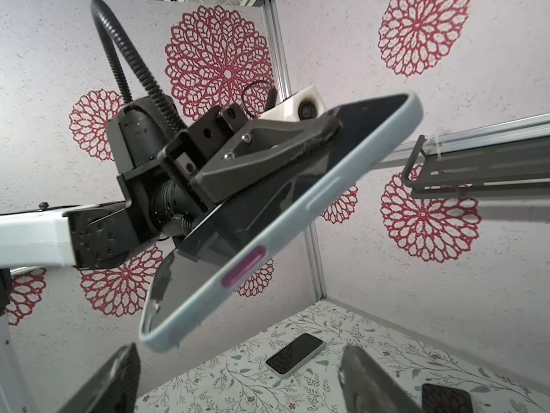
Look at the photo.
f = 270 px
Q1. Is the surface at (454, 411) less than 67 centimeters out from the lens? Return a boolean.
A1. true

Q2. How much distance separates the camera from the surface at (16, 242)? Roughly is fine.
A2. 24 centimeters

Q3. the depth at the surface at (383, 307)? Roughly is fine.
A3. 80 centimeters

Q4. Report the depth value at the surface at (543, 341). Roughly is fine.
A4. 53 centimeters

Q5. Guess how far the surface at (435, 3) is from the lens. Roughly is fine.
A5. 54 centimeters

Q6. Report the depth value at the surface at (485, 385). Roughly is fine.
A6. 53 centimeters

